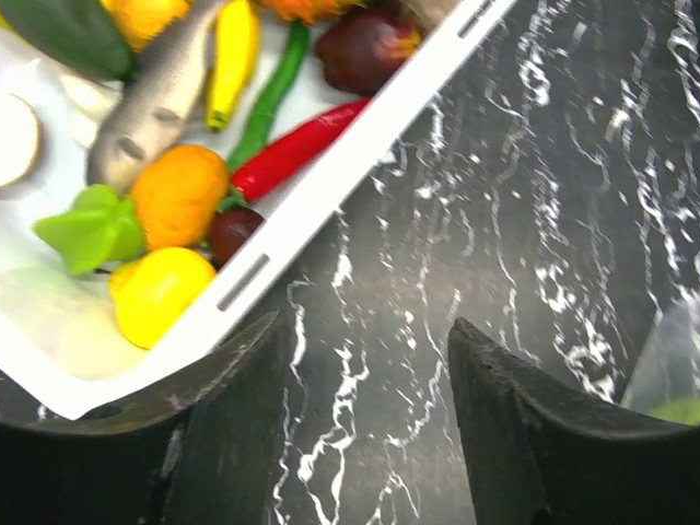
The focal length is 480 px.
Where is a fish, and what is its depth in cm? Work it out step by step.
Pixel: (141, 128)
Endpoints: (136, 79), (191, 110)
Size in pixels = sqrt((191 - 136)^2 + (110 - 79)^2) = 63 px
Physical size: about 4.8 cm
Distance = focal length * physical size / size in pixels = 480 * 4.8 / 63 = 36.6 cm
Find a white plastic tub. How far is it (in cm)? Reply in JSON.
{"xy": [28, 314], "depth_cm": 25.3}
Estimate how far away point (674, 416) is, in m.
0.406
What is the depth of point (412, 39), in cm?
36.1
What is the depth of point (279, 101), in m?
0.391
